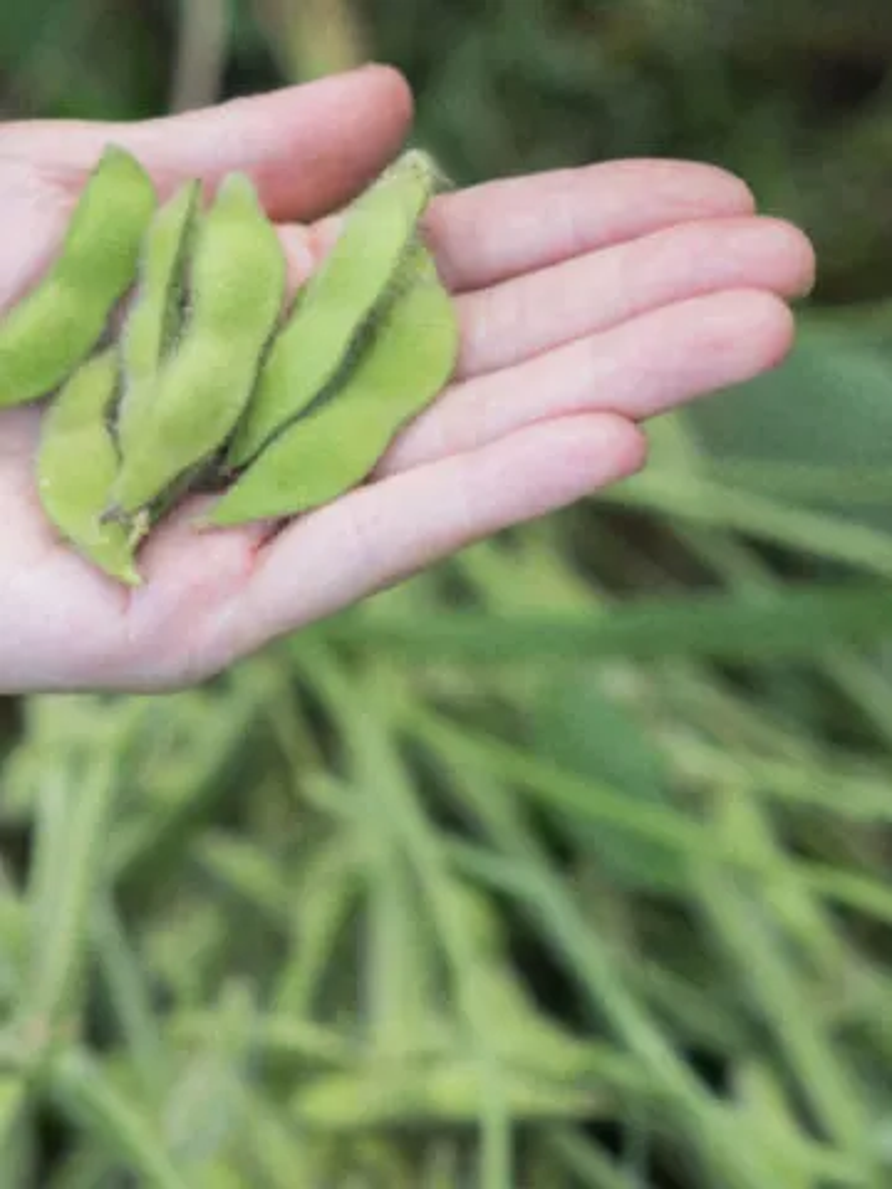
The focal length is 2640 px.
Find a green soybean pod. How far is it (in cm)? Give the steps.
Location: (209, 350)
Endpoints: (144, 509), (256, 194)
Span in pixels = √((256 − 144)² + (509 − 194)²) = 334 px
Real span ≈ 4.8 cm
Depth = focal length × real span / span in pixels = 2640 × 4.8 / 334 = 37.9 cm
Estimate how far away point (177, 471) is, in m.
0.372
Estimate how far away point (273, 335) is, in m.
0.387
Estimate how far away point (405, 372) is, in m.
0.378
